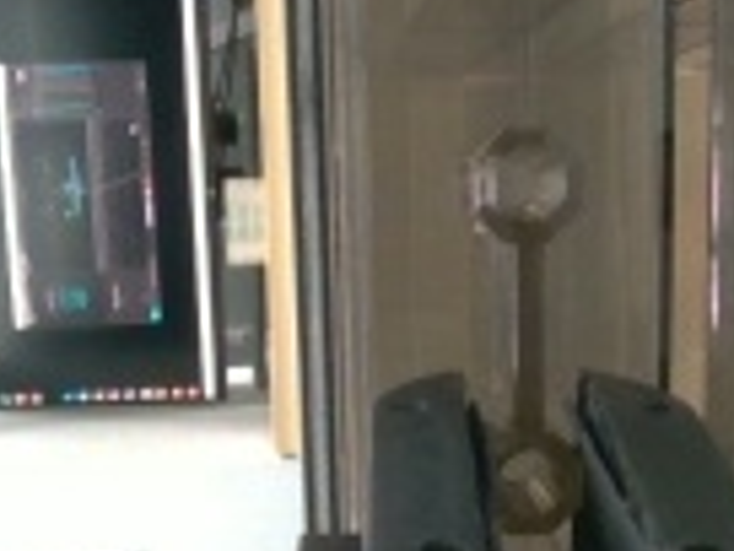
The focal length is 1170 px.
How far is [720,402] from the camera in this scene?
0.09 metres

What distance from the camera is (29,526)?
50.80 inches

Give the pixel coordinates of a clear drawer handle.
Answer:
(526, 294)

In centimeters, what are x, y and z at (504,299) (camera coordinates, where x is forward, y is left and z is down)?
(9.3, -1.1, 0.2)

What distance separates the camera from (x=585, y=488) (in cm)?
9.2

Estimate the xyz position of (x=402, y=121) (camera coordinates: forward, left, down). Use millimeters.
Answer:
(93, -3, -12)

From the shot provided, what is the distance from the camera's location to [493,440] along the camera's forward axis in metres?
0.10

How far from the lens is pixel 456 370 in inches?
3.75

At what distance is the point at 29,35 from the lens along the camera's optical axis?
1660 millimetres

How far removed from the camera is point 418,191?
9.3cm

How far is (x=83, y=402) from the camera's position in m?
1.71

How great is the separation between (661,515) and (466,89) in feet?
0.12
